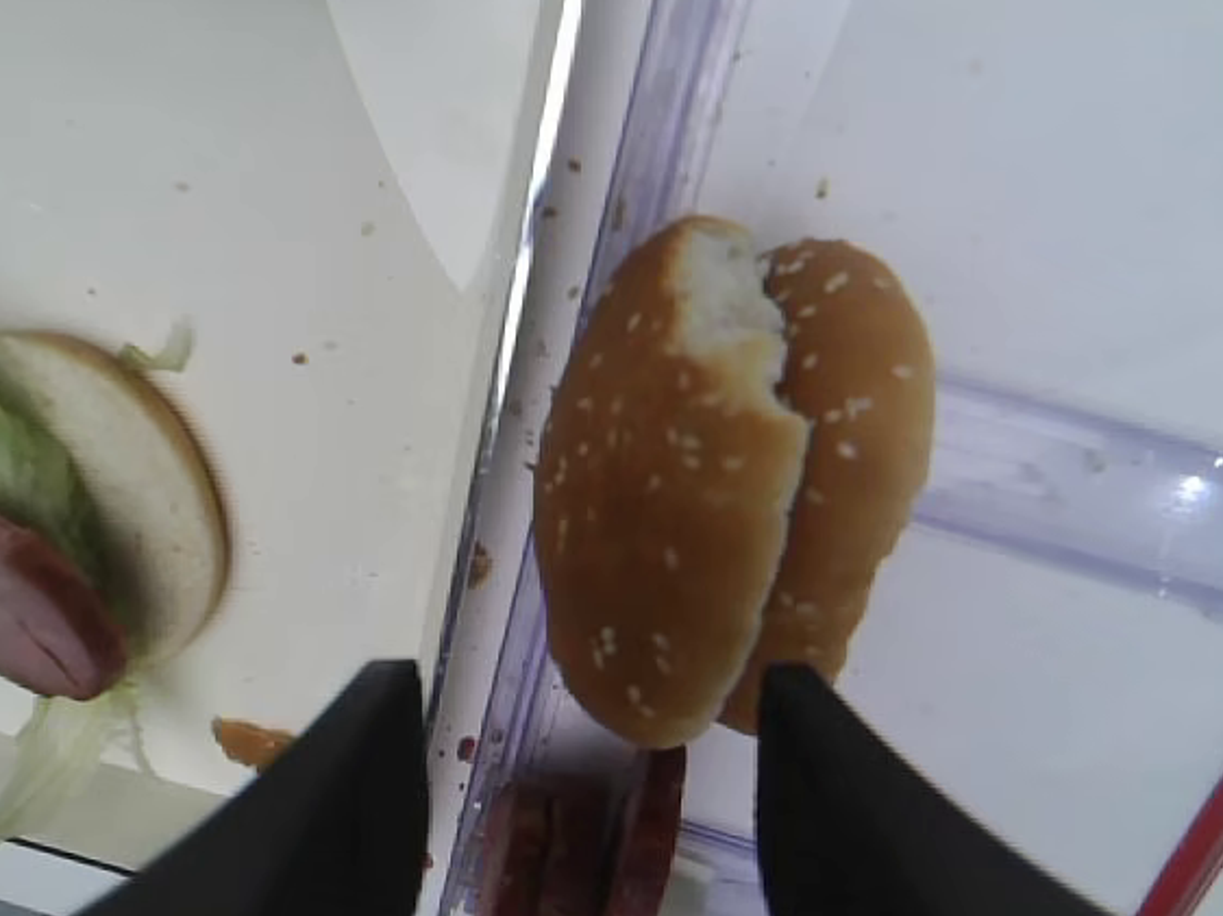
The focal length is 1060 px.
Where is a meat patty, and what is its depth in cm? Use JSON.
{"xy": [643, 856], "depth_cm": 22.0}
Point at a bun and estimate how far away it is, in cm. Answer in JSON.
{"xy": [671, 451], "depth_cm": 13.9}
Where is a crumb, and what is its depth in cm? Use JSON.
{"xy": [479, 573], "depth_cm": 25.4}
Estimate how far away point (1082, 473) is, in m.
0.221
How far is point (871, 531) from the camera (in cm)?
15.0
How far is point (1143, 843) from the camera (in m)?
0.256
